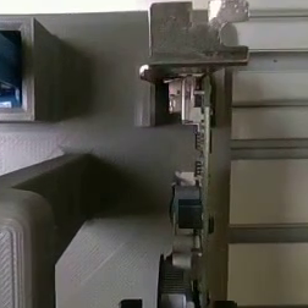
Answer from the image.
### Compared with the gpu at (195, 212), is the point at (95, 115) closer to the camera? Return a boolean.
False

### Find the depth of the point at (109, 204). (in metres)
0.217 m

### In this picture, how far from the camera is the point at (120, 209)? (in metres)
0.218 m

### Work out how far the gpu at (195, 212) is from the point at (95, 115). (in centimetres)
8.9 cm

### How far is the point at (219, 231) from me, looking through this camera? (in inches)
8.6 in

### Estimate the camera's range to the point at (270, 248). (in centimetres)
22.6 cm

